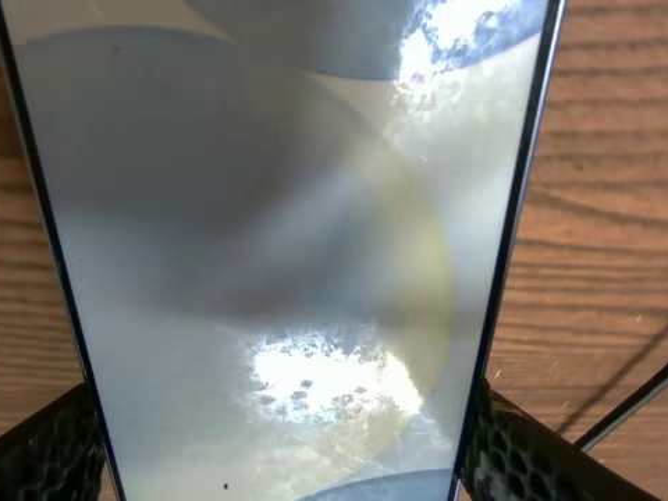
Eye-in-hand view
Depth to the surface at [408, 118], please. Somewhere near 67 millimetres.
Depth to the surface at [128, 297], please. Somewhere near 74 millimetres.
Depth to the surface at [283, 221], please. Somewhere near 72 millimetres.
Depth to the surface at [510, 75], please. Somewhere near 66 millimetres.
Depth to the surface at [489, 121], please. Somewhere near 69 millimetres.
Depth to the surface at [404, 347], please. Somewhere near 84 millimetres.
